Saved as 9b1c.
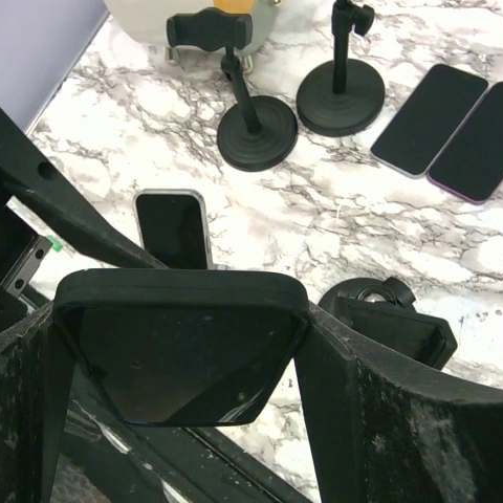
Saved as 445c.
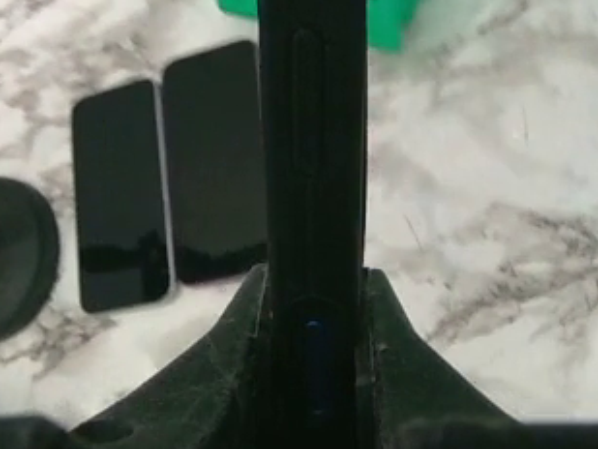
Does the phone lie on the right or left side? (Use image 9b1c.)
right
